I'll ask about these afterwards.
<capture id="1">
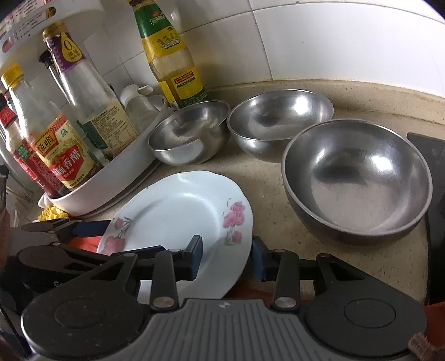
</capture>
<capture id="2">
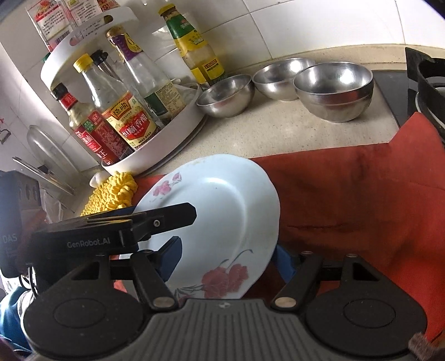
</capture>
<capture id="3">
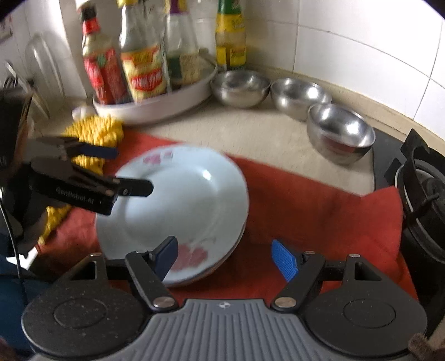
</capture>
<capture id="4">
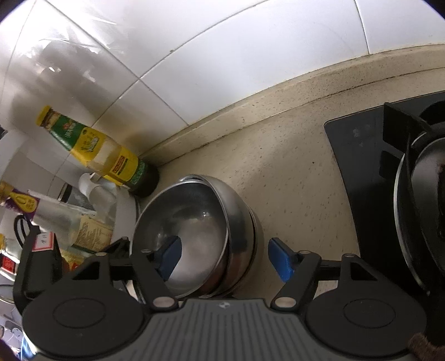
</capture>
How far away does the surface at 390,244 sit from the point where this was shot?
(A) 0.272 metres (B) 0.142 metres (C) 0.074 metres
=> (B)
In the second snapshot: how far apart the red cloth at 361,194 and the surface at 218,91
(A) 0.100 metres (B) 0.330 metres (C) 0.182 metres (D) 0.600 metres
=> (B)
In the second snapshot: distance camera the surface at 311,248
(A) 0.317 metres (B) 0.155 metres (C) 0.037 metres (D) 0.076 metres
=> (B)
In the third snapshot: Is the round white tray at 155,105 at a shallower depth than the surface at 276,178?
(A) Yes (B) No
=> (B)
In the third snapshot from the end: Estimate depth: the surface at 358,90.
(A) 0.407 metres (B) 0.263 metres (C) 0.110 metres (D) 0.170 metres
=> (D)
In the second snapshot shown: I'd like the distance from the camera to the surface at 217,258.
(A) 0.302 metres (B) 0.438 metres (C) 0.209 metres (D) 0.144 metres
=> (D)
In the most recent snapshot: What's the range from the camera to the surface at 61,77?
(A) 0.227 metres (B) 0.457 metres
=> (A)
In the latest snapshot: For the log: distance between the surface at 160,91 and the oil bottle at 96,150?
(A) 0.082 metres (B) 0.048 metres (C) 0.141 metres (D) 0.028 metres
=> (C)
